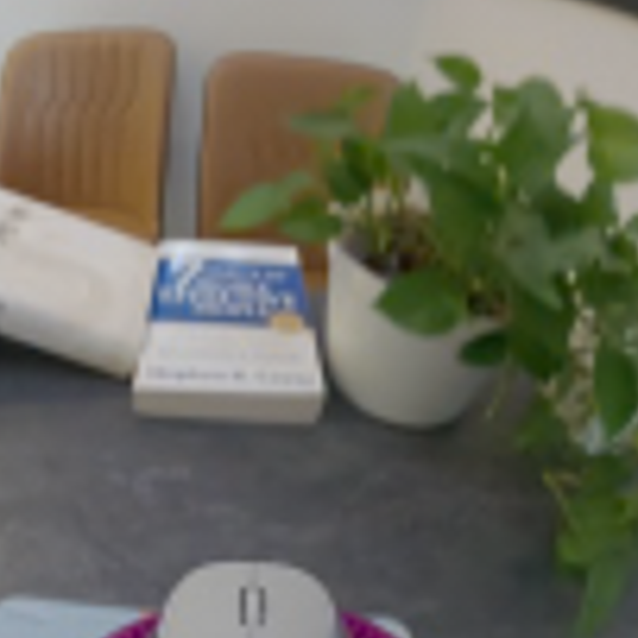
Say the depth of the spot at pixel column 356, row 571.
a. 32.6 cm
b. 49.7 cm
Answer:
a.
Which has the lower depth value, the spot at pixel column 154, row 331 or the spot at pixel column 198, row 205?
a. the spot at pixel column 198, row 205
b. the spot at pixel column 154, row 331
Answer:
b.
Where along the depth axis is the spot at pixel column 514, row 3, counting from the camera?
a. 17.0 cm
b. 77.9 cm
c. 36.4 cm
Answer:
b.
Identify whichever of the spot at pixel column 104, row 407 and the spot at pixel column 439, row 205 lies farther from the camera.
a. the spot at pixel column 104, row 407
b. the spot at pixel column 439, row 205
Answer:
a.
